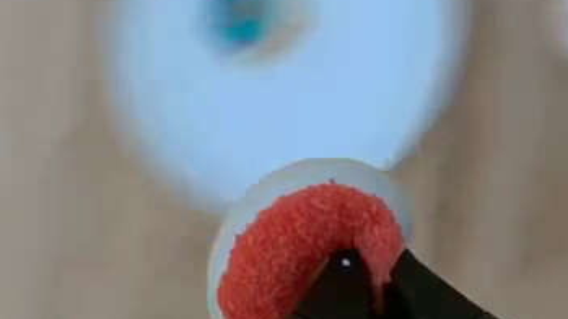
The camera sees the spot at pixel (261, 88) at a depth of 28 cm.
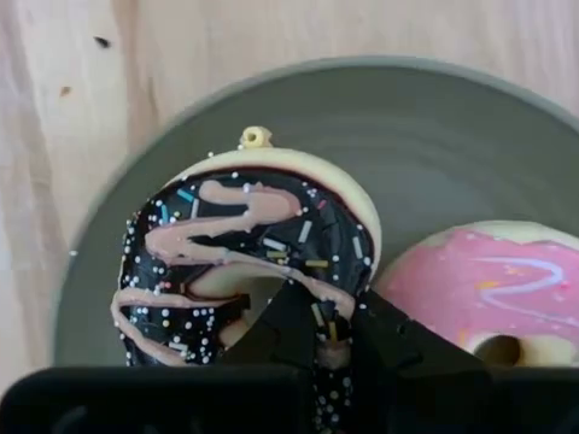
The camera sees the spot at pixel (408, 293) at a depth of 11 cm.
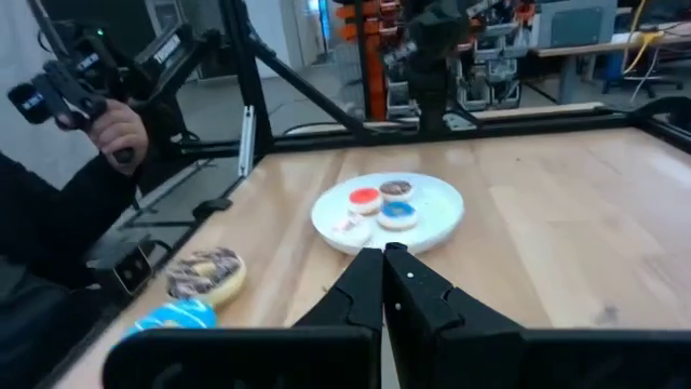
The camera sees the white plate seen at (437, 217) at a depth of 42 cm.
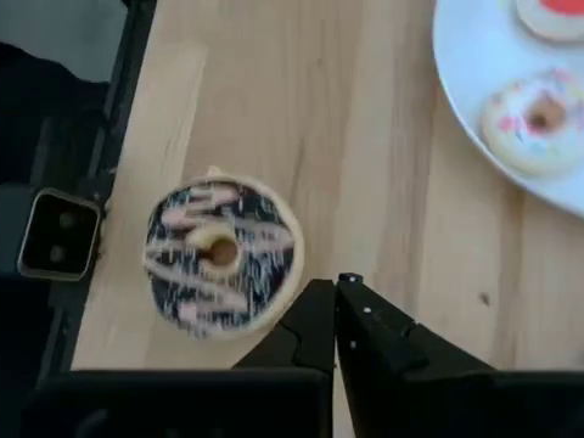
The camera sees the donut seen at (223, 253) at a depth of 20 cm.
